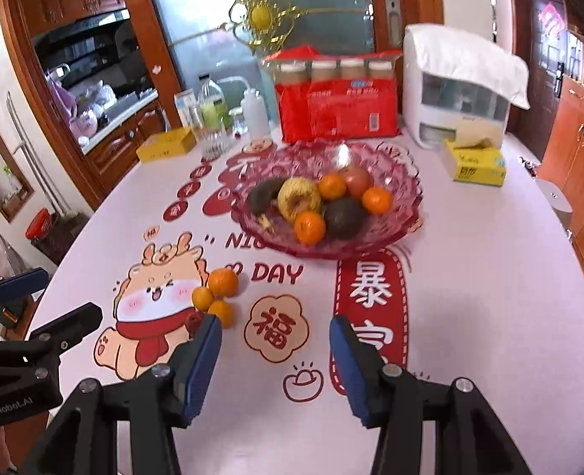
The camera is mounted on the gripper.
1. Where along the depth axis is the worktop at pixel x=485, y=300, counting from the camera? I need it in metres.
0.280 meters
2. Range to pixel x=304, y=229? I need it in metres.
0.337 meters
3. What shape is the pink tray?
The pink tray is roughly oval with a wavy rim.
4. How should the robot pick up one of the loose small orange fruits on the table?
Grip gently around its sides, without squeezing.
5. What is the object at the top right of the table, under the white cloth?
It is a white container or appliance with clear sides.
